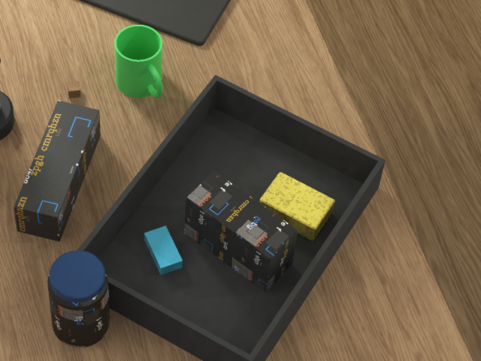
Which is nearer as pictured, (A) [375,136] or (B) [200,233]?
(B) [200,233]

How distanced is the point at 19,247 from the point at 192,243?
10.04 inches

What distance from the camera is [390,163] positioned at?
328.0cm

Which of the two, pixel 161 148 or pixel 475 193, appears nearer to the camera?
pixel 161 148

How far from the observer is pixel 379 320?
6.686 feet

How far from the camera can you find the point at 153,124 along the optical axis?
2215mm

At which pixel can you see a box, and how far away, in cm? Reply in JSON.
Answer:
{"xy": [58, 171], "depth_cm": 207.2}

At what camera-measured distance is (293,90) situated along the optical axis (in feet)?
7.444

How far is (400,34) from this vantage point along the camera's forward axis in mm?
3506

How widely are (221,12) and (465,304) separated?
106.0cm

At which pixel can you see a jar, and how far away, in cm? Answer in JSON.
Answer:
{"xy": [79, 298], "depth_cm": 187.1}

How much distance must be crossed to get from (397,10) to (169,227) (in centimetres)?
161.3

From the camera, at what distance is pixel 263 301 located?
2.041 m

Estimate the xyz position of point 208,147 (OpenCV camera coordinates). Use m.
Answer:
(-0.050, -0.051, 2.191)

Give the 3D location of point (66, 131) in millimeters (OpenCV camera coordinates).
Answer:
(-263, -74, 2114)

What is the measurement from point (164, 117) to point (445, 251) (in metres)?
1.125

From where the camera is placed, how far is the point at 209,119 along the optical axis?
2.223 m

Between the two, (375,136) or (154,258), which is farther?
(375,136)

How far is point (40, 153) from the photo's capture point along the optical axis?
208.8cm
